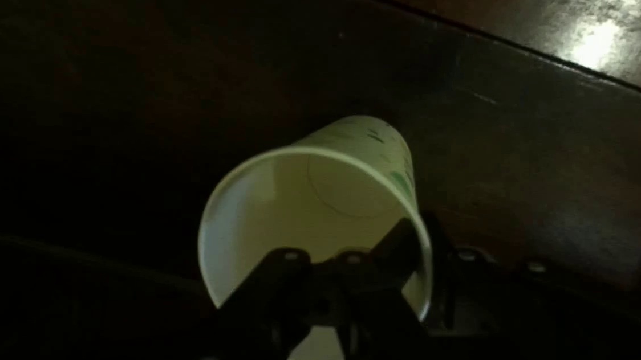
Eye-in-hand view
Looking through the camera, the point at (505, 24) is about 9.0 inches away.
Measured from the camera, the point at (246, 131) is 10.4 inches away.
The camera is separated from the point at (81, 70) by 10.1 inches.
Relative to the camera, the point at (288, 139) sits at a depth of 10.5 inches.
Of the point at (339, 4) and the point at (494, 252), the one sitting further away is the point at (494, 252).
